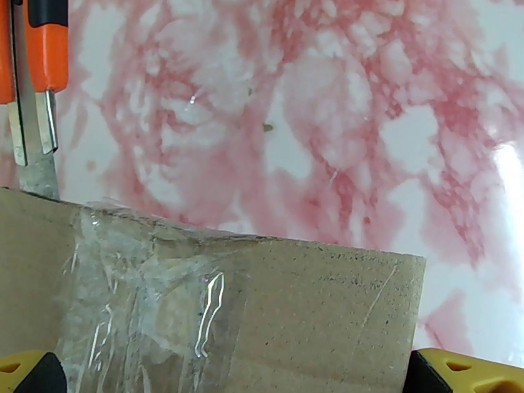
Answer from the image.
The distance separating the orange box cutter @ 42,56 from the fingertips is 94 mm.
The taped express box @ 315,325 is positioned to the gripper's right.
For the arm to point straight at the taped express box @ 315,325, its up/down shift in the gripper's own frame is 13 mm up.
